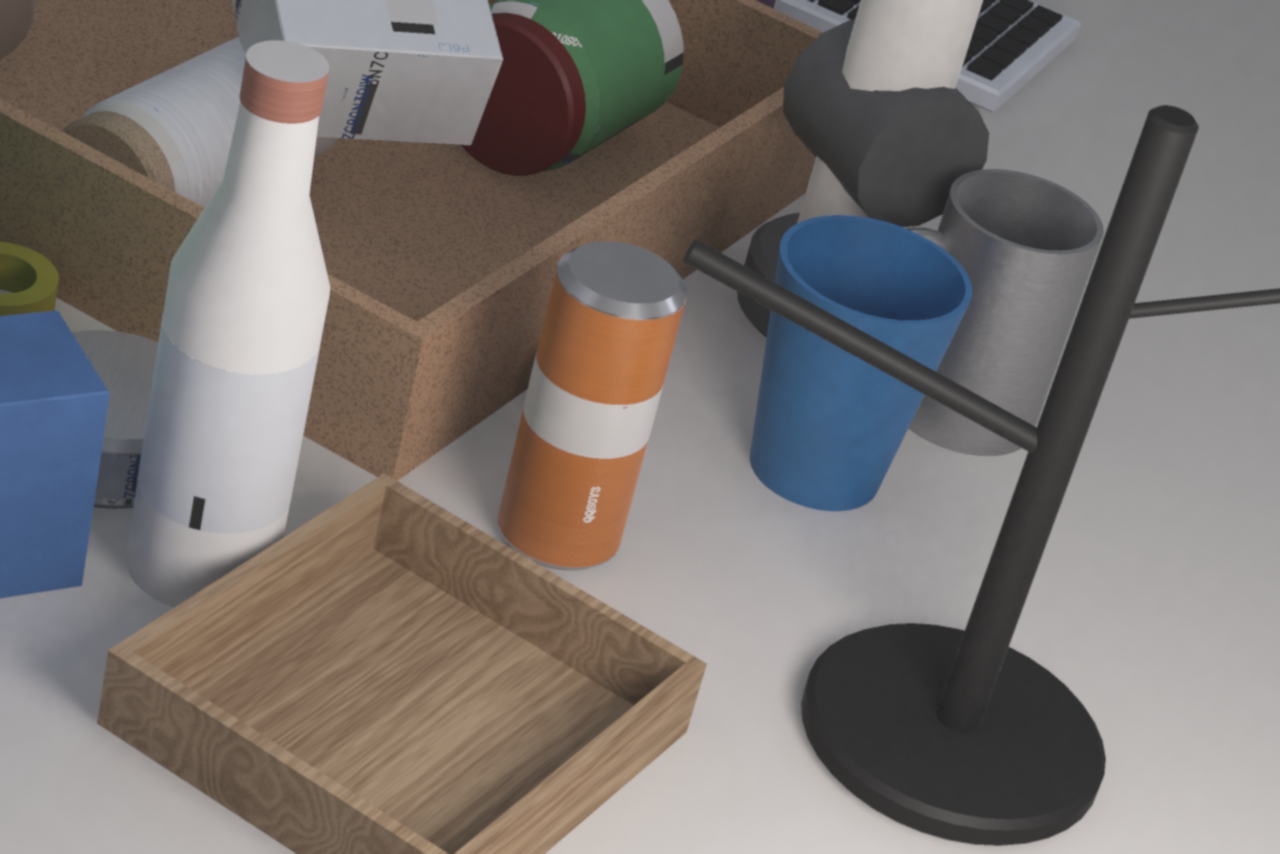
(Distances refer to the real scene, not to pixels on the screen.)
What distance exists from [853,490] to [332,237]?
11.14 inches

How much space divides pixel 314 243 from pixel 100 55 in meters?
0.45

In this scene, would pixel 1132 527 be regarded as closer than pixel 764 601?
No

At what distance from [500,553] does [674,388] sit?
8.45 inches

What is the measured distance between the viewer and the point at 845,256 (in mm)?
1343

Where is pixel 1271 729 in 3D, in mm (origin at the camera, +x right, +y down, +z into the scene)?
(266, 127, 1279)

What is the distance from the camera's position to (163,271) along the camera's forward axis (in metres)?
1.30

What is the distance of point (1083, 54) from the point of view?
70.21 inches

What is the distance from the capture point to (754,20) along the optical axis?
156.7 cm

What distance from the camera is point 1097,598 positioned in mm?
1330

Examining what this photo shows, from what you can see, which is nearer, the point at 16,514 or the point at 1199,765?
the point at 16,514

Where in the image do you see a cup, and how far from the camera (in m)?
[828,392], 1.297 m

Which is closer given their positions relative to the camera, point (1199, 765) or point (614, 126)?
point (1199, 765)

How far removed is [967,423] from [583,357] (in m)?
0.26

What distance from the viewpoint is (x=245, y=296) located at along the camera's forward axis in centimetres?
111.0

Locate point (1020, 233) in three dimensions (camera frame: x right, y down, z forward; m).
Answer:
(0.177, -0.090, 1.414)

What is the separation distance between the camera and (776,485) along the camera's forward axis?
52.75 inches

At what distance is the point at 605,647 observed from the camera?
1.19 m

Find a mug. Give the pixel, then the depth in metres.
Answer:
(1009,297), 1.355 metres
